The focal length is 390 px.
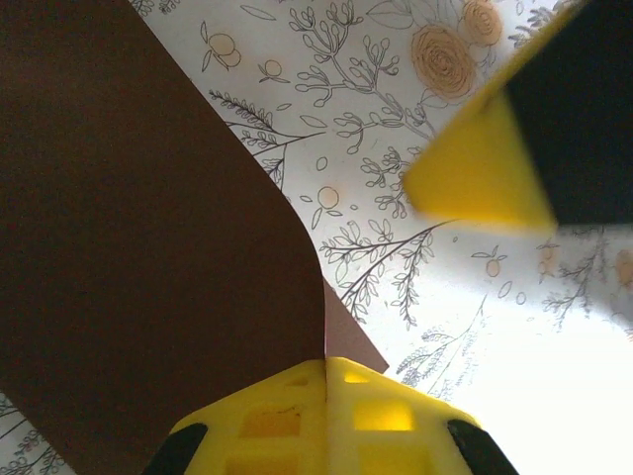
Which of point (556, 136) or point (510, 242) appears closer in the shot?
point (556, 136)

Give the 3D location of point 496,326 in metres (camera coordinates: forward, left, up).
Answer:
(0.179, -0.082, -0.041)

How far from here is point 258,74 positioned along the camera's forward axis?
148mm

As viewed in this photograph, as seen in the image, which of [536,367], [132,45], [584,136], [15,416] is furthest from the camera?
[536,367]

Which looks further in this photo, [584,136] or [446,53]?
[446,53]

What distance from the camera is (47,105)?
0.12 metres

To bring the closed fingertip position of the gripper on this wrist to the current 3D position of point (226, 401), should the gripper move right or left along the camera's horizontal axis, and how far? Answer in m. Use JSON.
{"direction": "left", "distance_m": 0.019}

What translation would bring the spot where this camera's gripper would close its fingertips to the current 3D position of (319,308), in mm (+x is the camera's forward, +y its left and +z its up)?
(51, 2, 8)

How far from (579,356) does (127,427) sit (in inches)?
8.32

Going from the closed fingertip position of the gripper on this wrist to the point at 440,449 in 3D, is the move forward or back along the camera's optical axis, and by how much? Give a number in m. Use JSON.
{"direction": "back", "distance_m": 0.037}

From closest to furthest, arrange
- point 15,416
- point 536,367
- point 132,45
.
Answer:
1. point 15,416
2. point 132,45
3. point 536,367

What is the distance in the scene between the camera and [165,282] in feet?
0.41

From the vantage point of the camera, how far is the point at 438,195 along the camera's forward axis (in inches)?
4.11

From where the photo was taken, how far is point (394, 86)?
0.569 ft

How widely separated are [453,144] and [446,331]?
10.0 cm

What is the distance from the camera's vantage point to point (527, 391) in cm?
18.2

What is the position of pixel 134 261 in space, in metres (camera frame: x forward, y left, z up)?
(0.121, 0.059, -0.007)

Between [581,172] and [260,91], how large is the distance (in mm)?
111

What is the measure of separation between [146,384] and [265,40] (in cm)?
13.1

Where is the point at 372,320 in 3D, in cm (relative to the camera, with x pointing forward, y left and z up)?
(15.4, -2.1, -3.3)

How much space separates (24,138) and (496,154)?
0.13 metres

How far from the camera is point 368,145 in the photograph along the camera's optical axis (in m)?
0.16

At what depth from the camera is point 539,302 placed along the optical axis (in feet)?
0.63

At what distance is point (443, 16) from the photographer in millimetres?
192

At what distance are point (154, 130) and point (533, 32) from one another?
0.709 ft

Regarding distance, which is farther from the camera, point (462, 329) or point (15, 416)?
point (462, 329)

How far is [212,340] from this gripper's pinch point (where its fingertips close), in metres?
0.05
